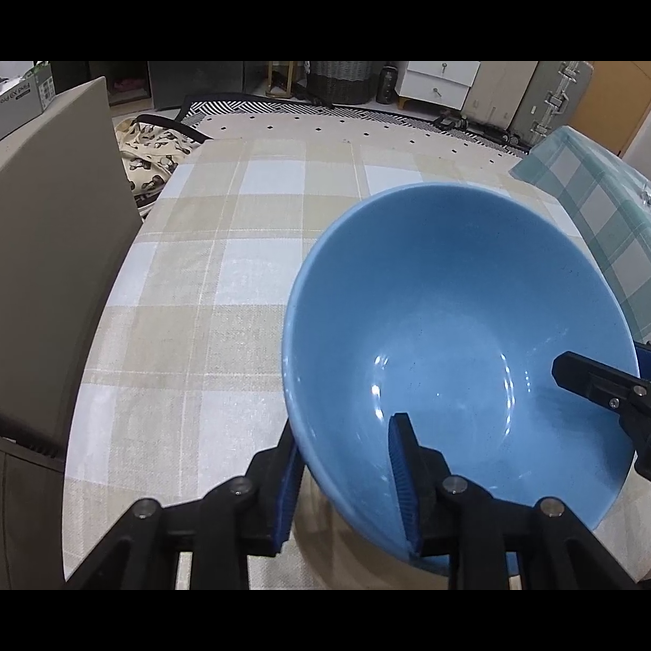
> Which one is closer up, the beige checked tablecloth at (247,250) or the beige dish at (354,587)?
The beige dish
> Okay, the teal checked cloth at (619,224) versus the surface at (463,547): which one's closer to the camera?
The surface at (463,547)
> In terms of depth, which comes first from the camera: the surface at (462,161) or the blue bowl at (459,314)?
The blue bowl at (459,314)
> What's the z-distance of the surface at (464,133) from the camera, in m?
1.356 m
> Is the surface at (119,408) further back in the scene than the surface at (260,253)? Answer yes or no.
No
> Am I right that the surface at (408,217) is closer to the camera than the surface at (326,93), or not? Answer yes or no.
Yes
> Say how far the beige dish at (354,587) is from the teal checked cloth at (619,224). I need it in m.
0.639 m
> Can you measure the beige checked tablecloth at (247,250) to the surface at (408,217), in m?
0.183 m
